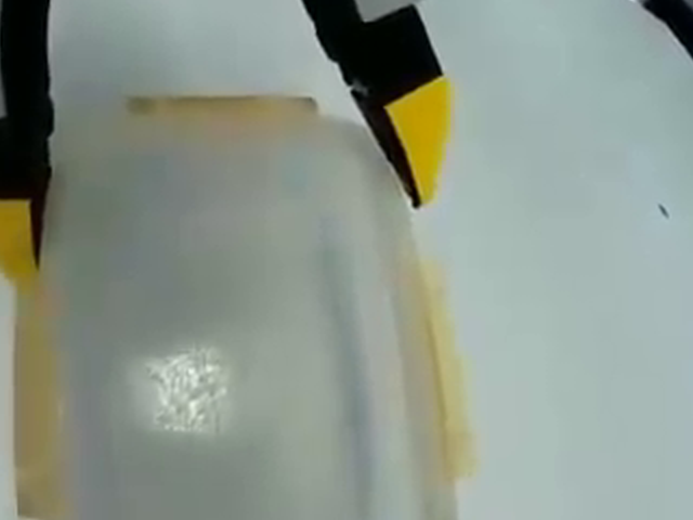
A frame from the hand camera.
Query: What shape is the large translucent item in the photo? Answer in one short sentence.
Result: It is roughly rectangular with rounded corners.
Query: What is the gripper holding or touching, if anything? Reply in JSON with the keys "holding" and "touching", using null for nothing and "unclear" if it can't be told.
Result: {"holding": "unclear", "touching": "unclear"}
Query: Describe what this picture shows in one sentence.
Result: Black gripper fingers with yellow tips are positioned around a cloudy, translucent item with strips of tan tape along its edges, on a pale surface.
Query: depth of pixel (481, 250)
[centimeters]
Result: 23.7 centimetres.
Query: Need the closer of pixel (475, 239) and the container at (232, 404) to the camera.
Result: The container at (232, 404).
